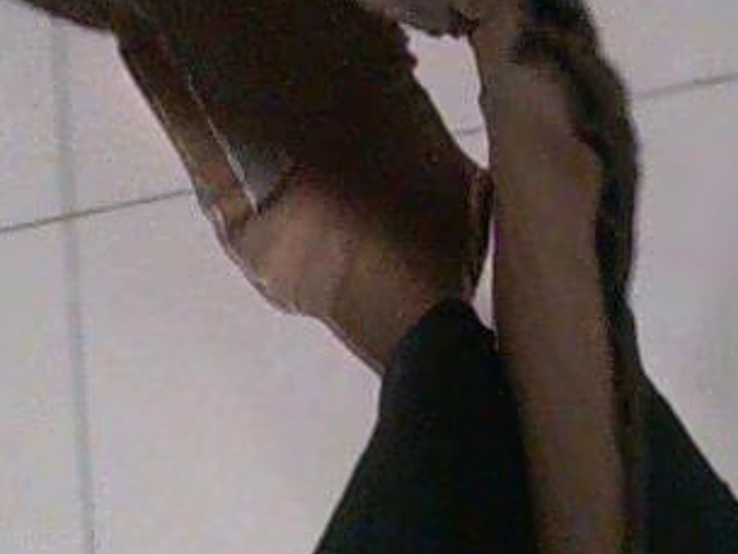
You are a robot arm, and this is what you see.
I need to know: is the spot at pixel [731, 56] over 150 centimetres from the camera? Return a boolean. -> false
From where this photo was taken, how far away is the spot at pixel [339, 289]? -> roughly 13.3 centimetres
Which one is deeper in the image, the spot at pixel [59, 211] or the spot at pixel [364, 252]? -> the spot at pixel [59, 211]
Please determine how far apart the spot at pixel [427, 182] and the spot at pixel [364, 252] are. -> roughly 1.2 centimetres
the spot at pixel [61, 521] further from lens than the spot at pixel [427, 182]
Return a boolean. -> true
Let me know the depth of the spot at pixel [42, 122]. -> roughly 76.2 centimetres
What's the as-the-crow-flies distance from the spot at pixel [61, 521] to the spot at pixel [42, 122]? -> roughly 30.0 centimetres
